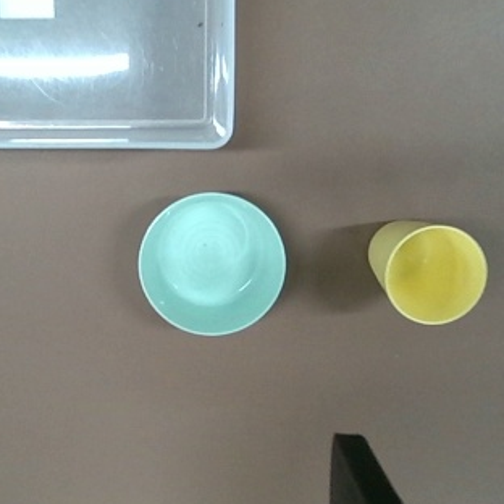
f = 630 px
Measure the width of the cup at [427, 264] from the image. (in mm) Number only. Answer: 81
